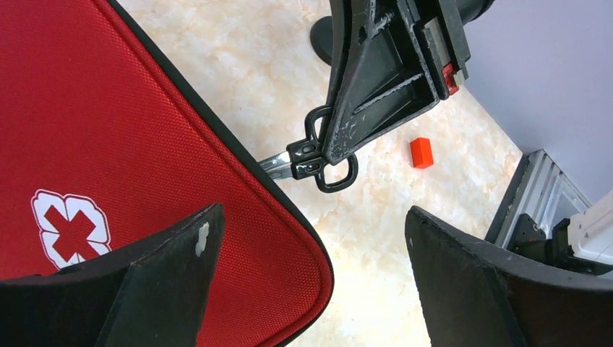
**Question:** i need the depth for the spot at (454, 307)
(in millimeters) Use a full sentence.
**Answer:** The camera is separated from the spot at (454, 307) by 96 mm.

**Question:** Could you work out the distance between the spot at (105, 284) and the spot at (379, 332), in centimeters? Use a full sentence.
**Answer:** The real-world distance between the spot at (105, 284) and the spot at (379, 332) is approximately 44.5 cm.

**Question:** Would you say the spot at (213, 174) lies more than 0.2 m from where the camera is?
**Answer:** no

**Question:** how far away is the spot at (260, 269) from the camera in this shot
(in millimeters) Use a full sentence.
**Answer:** The spot at (260, 269) is at a depth of 158 mm.

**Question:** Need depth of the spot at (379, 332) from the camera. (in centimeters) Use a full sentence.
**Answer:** Measured from the camera, the spot at (379, 332) is 43.8 cm away.

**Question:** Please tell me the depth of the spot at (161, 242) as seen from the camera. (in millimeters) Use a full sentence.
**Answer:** The distance between the lens and the spot at (161, 242) is 96 mm.

